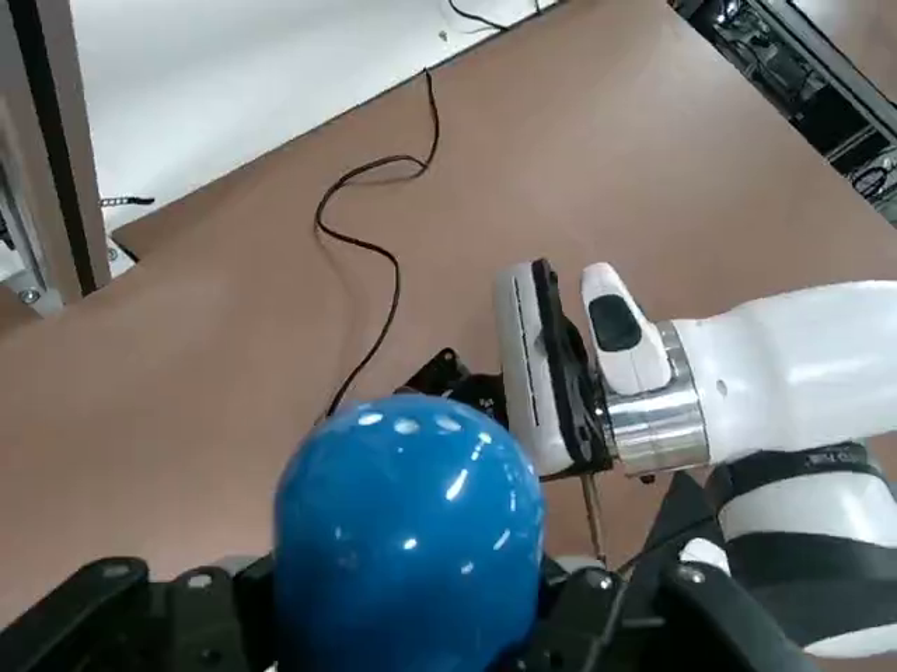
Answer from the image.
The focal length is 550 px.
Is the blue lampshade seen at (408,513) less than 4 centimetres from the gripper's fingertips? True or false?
False

